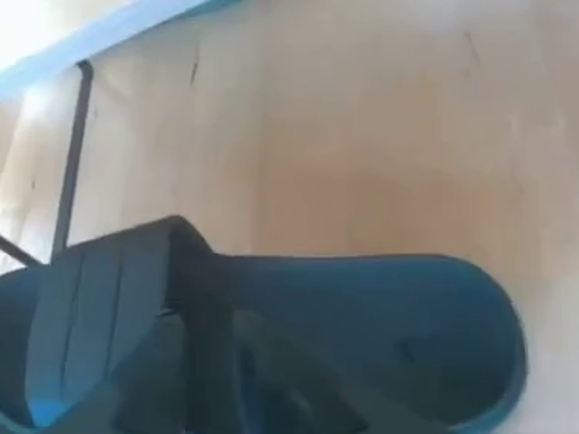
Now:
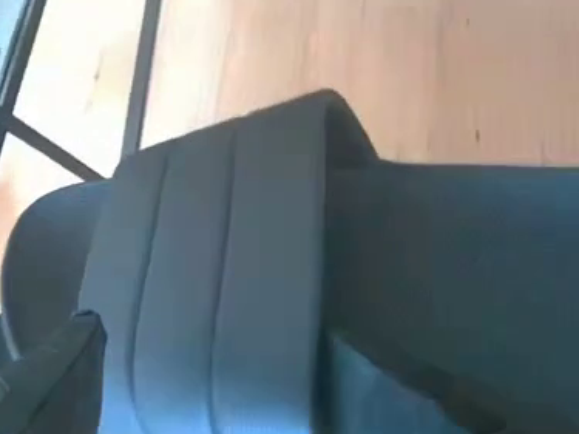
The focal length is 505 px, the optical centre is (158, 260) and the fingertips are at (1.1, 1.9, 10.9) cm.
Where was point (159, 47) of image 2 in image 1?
[82, 166]
